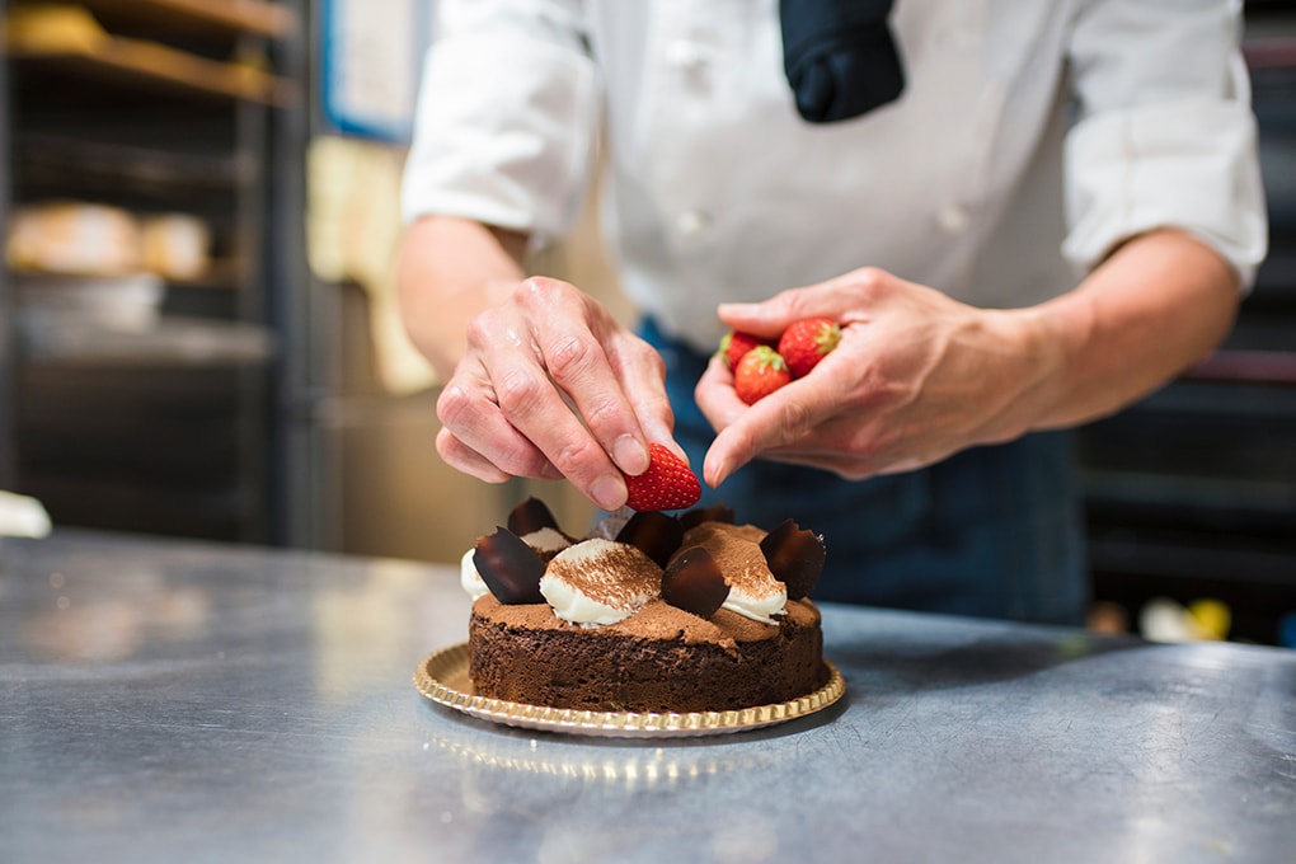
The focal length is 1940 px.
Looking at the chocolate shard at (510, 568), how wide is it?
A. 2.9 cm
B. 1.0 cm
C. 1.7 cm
A
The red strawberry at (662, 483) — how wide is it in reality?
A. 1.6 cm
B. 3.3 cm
B
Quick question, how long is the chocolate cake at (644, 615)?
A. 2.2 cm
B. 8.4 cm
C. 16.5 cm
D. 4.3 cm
C
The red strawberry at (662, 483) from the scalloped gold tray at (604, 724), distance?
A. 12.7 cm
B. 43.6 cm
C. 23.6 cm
A
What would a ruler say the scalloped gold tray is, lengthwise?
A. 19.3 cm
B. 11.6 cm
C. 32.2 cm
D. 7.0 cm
A
